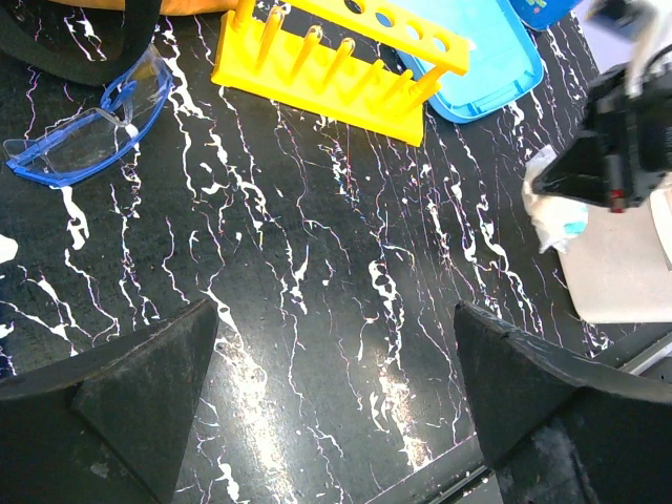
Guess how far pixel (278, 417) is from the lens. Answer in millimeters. 341 millimeters
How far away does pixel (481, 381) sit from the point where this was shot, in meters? 0.120 meters
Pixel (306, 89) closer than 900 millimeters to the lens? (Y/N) Y
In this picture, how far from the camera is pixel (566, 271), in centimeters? 53.1 centimeters
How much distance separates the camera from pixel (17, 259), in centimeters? 28.7 centimeters
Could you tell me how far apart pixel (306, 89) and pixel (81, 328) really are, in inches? 11.5 inches
